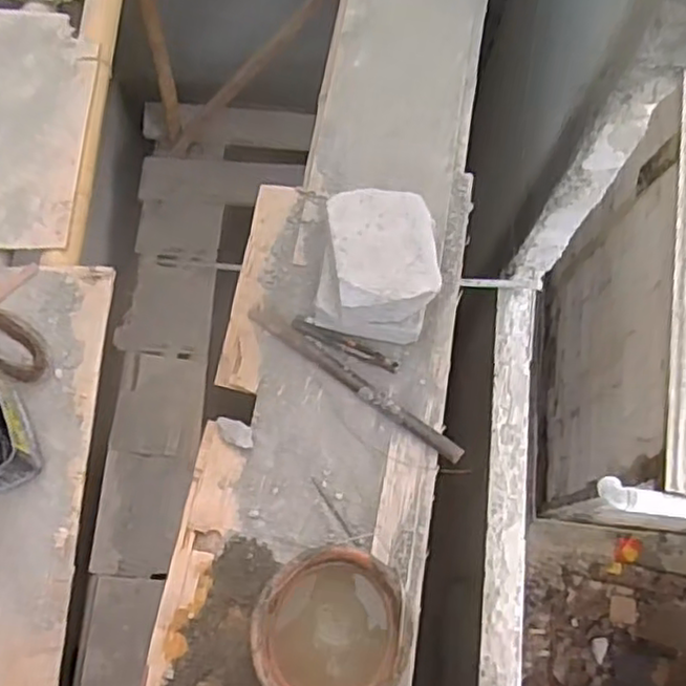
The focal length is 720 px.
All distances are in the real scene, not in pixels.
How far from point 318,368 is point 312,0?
5.390 feet

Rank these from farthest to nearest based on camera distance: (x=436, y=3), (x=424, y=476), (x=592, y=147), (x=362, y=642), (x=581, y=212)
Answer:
(x=581, y=212), (x=592, y=147), (x=436, y=3), (x=424, y=476), (x=362, y=642)

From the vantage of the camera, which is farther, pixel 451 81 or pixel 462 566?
pixel 462 566

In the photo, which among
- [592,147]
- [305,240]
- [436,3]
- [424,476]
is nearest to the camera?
[424,476]

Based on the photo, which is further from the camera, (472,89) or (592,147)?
(592,147)

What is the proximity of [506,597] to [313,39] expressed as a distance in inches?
76.66

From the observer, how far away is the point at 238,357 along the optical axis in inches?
52.83

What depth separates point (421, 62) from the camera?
1543mm

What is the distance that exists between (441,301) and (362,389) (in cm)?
23.5

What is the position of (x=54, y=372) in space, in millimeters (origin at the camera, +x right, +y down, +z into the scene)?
(-521, 54, 1295)

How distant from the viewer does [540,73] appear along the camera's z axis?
7.728ft

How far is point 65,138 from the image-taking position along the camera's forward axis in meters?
1.440

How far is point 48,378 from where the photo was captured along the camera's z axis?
129.2 centimetres

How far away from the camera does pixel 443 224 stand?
1.430 m

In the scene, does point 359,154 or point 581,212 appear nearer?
point 359,154

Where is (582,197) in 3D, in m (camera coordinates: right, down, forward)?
(0.636, -0.385, 1.905)

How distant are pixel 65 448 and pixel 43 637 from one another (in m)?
0.308

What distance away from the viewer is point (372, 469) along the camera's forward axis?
1.284 m

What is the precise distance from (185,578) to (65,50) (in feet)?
3.667

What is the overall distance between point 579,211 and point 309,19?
1.173m

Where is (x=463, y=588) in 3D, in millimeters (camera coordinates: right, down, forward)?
(428, 877, 2559)

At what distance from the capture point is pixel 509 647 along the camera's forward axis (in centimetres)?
214.2

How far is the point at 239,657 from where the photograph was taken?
1173 mm
